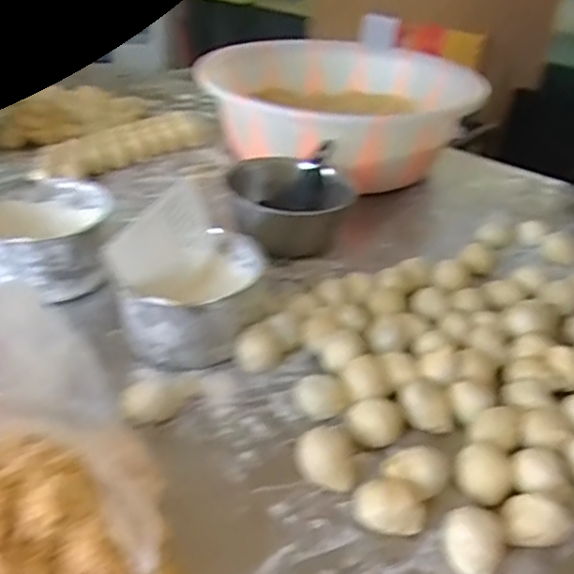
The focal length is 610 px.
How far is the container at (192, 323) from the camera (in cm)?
63.5
